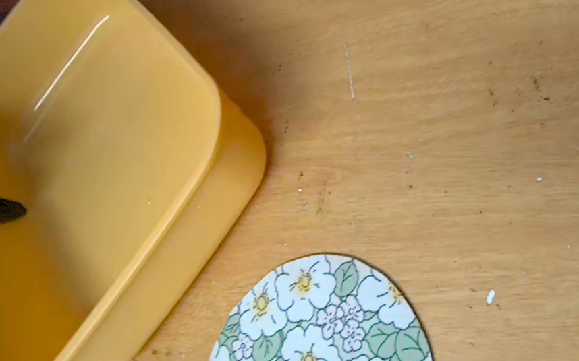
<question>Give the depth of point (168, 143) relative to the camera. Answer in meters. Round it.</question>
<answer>The camera sees point (168, 143) at a depth of 0.46m.</answer>
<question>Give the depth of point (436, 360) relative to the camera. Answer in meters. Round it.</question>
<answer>The camera sees point (436, 360) at a depth of 0.26m.</answer>
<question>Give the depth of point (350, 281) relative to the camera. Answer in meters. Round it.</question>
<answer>The camera sees point (350, 281) at a depth of 0.31m.</answer>
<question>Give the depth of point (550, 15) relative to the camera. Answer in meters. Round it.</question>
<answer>The camera sees point (550, 15) at a depth of 0.27m.</answer>
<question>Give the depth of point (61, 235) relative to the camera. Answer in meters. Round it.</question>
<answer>The camera sees point (61, 235) at a depth of 0.50m.</answer>
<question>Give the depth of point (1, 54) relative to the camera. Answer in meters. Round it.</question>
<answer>The camera sees point (1, 54) at a depth of 0.53m.</answer>
